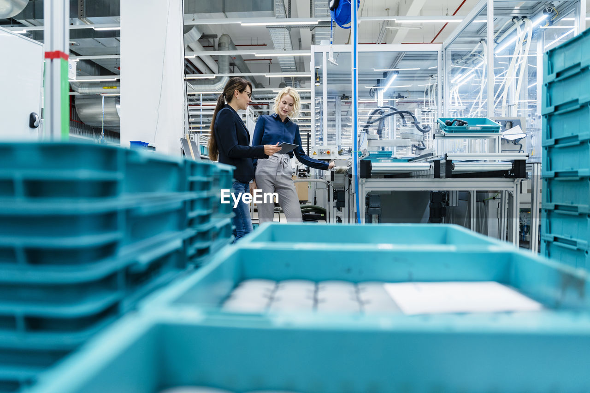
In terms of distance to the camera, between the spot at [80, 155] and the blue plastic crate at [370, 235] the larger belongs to the blue plastic crate at [370, 235].
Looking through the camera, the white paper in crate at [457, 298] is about 0.72 m away.
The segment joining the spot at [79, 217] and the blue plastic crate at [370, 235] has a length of 0.65 m.
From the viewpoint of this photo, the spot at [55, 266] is 0.54 m away.
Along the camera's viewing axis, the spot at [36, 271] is 0.54 m out.
